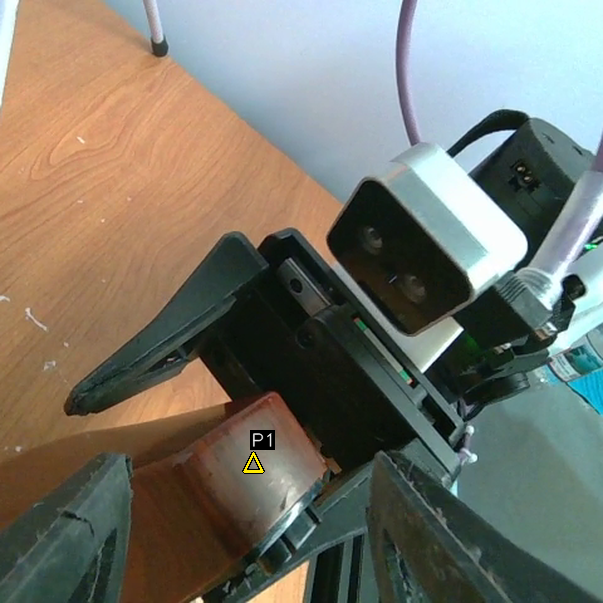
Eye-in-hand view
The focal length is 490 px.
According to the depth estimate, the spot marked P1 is 11 cm from the camera.
